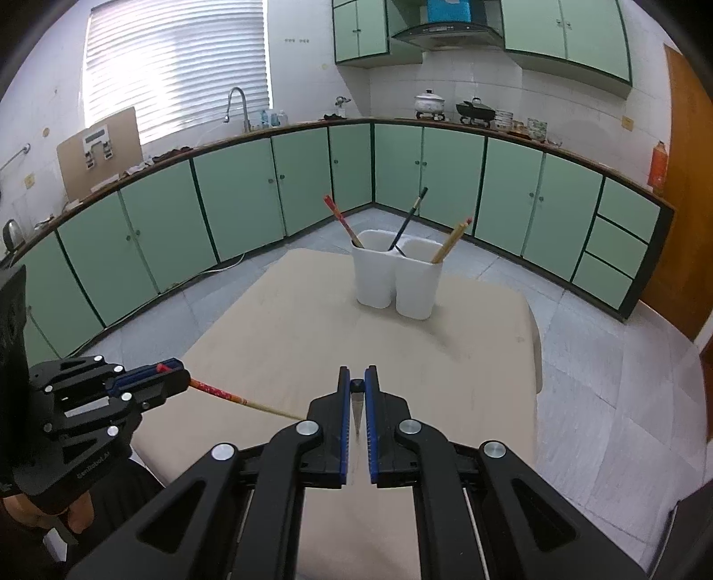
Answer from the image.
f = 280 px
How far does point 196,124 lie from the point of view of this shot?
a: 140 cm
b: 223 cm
a
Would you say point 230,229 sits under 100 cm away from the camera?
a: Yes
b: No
b
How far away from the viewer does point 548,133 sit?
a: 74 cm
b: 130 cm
b
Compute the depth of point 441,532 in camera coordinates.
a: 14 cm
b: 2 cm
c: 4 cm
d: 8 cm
c
